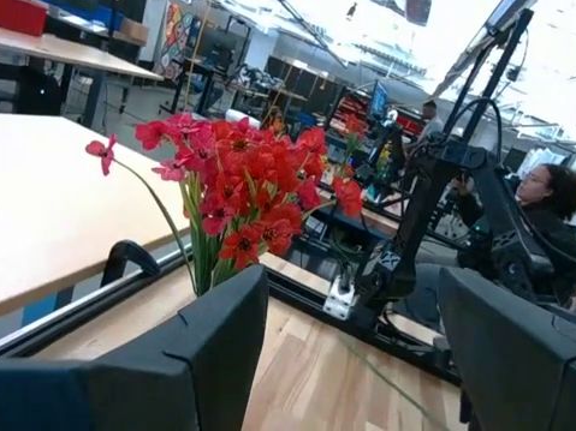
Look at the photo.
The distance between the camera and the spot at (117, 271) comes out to 0.709 meters.
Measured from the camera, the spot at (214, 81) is 5.205 meters away.
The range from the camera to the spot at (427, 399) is 0.641 meters.
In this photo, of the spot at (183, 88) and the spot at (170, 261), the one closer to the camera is the spot at (170, 261).
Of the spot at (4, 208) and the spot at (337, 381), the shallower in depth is the spot at (337, 381).
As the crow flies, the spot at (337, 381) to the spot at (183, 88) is 5.212 meters.
